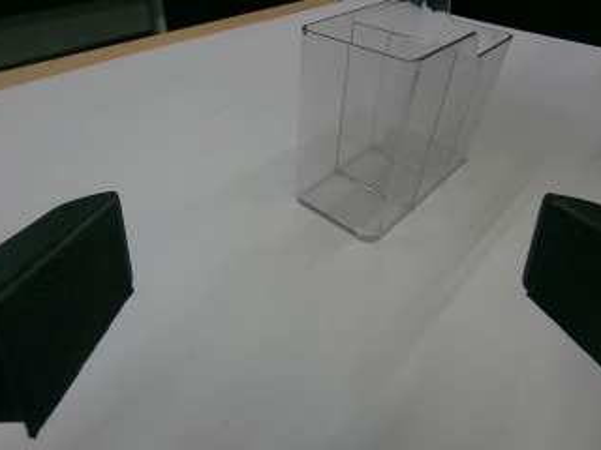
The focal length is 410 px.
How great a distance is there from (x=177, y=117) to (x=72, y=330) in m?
0.294

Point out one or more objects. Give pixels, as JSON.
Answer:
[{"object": "clear box", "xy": [397, 120]}]

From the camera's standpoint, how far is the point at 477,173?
0.946 feet

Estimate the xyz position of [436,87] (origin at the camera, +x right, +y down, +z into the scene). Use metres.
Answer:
(0.064, -0.065, 0.191)

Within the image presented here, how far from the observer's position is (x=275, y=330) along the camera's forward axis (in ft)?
0.613

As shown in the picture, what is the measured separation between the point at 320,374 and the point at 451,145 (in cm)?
16.1

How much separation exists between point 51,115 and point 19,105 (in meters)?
0.037

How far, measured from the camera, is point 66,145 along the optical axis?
0.982ft

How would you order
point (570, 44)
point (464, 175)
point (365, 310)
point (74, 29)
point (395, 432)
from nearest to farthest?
point (395, 432) → point (365, 310) → point (464, 175) → point (570, 44) → point (74, 29)

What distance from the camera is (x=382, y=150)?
19.7 centimetres

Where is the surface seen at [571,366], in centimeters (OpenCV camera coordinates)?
(11.8, 6.2, 17.7)

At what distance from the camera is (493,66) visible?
0.238 meters

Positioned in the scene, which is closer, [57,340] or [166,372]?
[57,340]

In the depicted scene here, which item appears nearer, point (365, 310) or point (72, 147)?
point (365, 310)

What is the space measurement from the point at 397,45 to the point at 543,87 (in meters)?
0.252

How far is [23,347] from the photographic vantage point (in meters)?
0.060

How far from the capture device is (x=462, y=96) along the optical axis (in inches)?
8.81

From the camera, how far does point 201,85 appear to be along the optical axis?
1.265 ft
